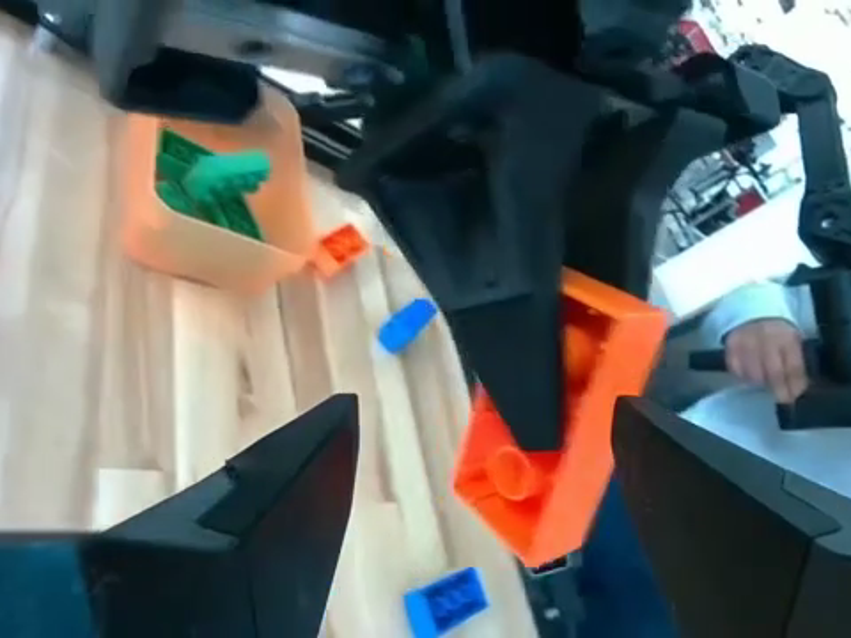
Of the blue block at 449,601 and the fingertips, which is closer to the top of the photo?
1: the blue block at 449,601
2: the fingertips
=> 2
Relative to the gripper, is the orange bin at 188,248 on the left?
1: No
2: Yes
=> 2
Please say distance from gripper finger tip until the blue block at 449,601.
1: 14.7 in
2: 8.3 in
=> 1
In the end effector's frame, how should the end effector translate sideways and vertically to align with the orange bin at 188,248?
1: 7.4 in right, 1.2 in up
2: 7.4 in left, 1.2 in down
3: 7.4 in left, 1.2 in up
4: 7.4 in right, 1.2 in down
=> 2
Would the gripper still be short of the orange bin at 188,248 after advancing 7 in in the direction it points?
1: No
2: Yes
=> 2
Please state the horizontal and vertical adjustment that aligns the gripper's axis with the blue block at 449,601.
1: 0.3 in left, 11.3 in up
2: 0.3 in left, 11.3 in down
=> 2
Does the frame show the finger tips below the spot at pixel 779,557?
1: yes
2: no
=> 2
